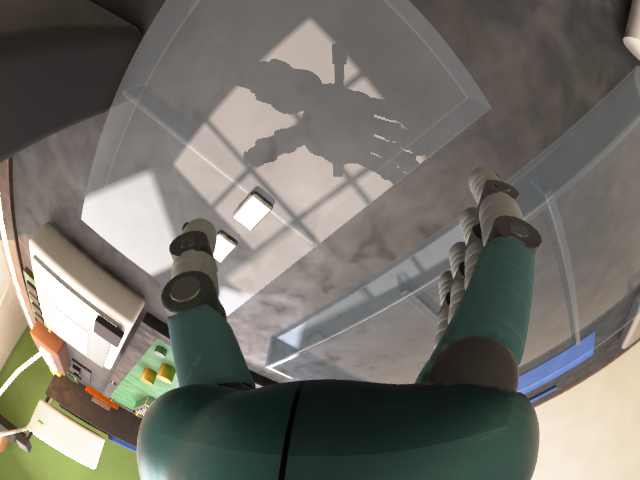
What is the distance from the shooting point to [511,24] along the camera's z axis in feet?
0.43

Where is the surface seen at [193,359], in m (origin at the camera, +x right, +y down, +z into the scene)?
(-0.039, 0.037, 0.073)

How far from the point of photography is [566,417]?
112.6 centimetres

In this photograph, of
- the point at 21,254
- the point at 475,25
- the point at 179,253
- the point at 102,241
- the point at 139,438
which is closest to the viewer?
the point at 139,438

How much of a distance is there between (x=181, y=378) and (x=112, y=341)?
403mm

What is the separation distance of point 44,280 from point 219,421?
1.630 feet

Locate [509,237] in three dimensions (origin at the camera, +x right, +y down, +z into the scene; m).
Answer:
(0.055, -0.001, 0.067)

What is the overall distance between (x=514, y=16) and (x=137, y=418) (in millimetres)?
2085

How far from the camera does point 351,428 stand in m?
0.03

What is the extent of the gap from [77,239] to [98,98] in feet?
0.87

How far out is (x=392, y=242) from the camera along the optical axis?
270 mm

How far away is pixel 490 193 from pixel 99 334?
0.51 metres

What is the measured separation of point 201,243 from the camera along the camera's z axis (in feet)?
0.40

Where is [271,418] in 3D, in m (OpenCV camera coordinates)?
(-0.006, 0.024, 0.031)

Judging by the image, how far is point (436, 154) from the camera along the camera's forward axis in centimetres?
21.1

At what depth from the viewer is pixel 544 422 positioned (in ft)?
4.09

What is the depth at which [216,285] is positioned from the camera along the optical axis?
0.11 metres

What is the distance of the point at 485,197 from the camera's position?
0.10 m

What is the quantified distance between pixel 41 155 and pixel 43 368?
3.11 metres

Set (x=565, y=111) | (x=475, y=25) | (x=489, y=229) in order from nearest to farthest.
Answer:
(x=489, y=229) → (x=475, y=25) → (x=565, y=111)

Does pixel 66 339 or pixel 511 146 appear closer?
pixel 511 146

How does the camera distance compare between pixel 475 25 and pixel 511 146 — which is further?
pixel 511 146

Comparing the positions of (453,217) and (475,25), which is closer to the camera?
(475,25)
